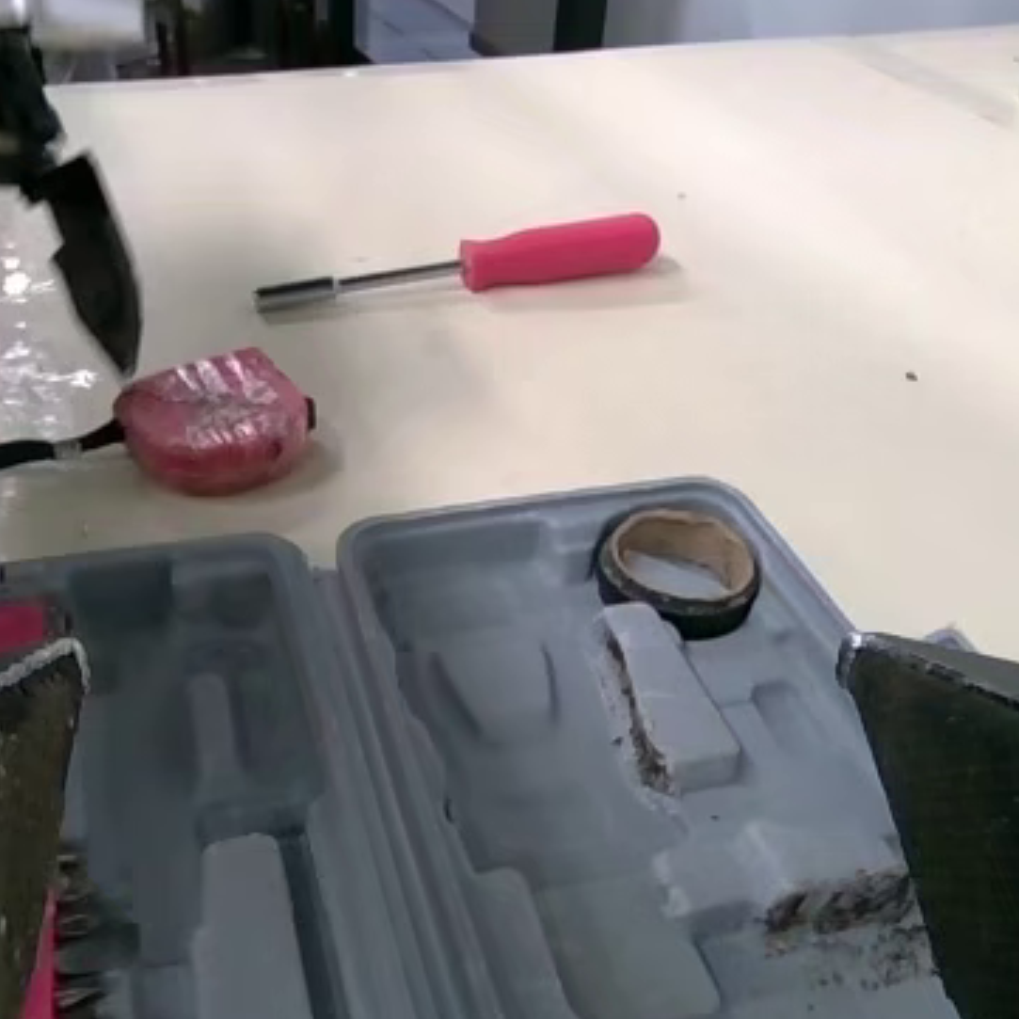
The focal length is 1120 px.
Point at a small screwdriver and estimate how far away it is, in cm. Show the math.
Position in the image: (599, 246)
Opposite edges: (254, 296), (659, 239)
Apparent span = sqrt((659 - 254)**2 + (296 - 239)**2) = 409 px
Real span ~ 16.9 cm
Distance = focal length * real span / apparent span = 1120 * 16.9 / 409 = 46.3 cm
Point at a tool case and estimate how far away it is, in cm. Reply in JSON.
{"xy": [461, 975], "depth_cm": 20.1}
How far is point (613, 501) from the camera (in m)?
0.31
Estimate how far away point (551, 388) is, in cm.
40.7
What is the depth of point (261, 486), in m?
0.36
